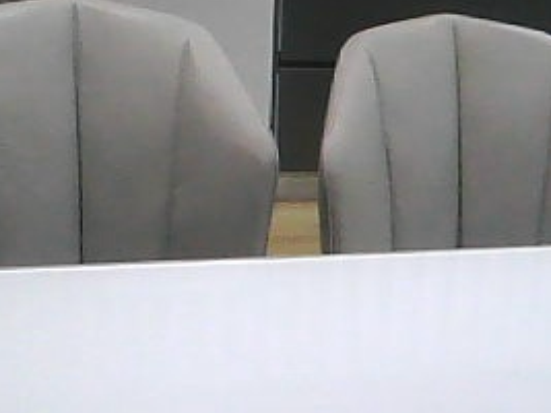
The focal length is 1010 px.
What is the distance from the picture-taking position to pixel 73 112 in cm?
138.3

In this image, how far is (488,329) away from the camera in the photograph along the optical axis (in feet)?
2.667

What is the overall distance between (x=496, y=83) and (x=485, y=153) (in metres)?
0.101

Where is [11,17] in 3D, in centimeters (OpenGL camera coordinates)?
(-33.9, 24.2, -135.8)

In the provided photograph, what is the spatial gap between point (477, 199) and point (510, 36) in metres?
0.243

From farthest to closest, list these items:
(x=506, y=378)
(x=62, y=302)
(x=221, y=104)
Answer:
(x=221, y=104) > (x=62, y=302) > (x=506, y=378)

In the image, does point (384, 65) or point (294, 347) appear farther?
point (384, 65)

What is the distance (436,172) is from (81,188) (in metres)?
0.495

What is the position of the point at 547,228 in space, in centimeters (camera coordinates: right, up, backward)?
(39.3, -3.1, -144.0)

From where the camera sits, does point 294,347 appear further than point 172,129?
No

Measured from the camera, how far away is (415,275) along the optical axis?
92.0cm

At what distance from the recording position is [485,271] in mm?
937

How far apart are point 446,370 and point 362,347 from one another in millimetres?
69

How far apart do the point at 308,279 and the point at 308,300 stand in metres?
0.043

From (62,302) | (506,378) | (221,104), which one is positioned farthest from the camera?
(221,104)

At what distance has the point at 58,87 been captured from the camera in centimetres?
137.3

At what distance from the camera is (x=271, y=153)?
1317 millimetres

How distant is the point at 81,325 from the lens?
31.44 inches

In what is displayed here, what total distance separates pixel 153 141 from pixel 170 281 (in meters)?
0.513

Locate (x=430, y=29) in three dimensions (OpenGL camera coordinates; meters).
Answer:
(0.224, 0.254, -1.466)

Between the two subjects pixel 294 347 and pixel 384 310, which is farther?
pixel 384 310

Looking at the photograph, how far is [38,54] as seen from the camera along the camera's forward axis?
1.361 meters

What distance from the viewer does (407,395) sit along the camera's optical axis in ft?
2.313
